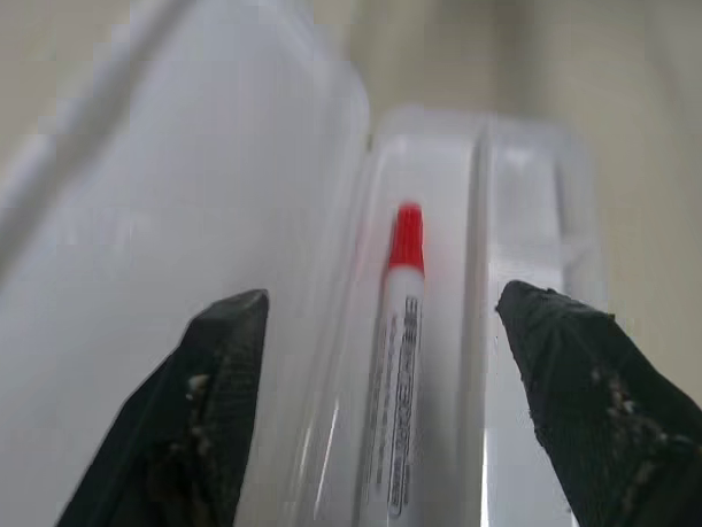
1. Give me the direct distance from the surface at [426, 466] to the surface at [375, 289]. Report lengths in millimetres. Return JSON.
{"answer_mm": 62}
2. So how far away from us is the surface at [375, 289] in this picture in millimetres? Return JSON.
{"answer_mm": 166}
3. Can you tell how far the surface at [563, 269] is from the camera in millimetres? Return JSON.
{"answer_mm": 179}
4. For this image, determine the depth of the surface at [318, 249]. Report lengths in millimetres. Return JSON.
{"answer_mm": 165}
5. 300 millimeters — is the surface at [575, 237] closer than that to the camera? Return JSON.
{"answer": true}
